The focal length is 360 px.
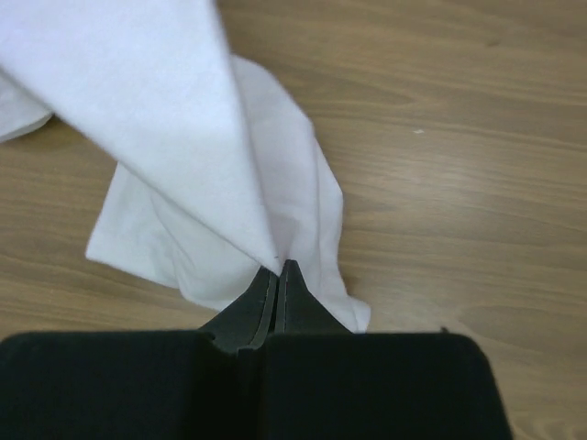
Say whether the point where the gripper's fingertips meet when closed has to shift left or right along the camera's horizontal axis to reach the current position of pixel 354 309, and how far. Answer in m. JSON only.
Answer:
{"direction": "right", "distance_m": 0.044}

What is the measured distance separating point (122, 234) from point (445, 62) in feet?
0.818

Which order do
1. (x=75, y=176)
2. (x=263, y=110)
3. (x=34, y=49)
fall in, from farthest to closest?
(x=75, y=176) → (x=263, y=110) → (x=34, y=49)

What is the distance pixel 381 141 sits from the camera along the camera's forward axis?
9.53 inches

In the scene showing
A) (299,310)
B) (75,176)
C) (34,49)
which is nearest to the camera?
(299,310)

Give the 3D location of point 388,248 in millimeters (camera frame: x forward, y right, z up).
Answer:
(248, 64, -19)

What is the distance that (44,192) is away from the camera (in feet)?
0.857

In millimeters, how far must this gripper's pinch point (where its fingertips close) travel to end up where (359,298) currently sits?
119

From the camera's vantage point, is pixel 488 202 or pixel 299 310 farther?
pixel 488 202

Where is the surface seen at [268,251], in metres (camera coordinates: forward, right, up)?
(0.140, -0.011, -0.011)

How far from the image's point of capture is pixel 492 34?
23.2 centimetres

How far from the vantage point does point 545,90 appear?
0.232m

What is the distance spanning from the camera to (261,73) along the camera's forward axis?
219 mm

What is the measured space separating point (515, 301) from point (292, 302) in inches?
8.39

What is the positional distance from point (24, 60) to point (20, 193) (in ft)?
0.537

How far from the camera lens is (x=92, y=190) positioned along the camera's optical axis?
25.9 cm

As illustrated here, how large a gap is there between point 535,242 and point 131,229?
0.278 meters

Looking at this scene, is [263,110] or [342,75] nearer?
[263,110]

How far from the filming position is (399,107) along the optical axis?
239 mm

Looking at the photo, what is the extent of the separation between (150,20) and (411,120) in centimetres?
16.7

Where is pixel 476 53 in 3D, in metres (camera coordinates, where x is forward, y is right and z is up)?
(0.233, 0.118, 0.110)

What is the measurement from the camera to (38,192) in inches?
10.30

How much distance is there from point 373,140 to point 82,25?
172 millimetres

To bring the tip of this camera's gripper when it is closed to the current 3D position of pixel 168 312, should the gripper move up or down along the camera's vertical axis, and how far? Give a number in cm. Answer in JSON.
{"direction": "down", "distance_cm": 4.6}

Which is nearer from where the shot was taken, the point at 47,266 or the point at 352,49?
the point at 352,49

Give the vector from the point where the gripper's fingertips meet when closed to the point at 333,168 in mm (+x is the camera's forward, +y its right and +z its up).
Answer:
(97, 31, 56)

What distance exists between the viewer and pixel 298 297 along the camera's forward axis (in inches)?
4.03
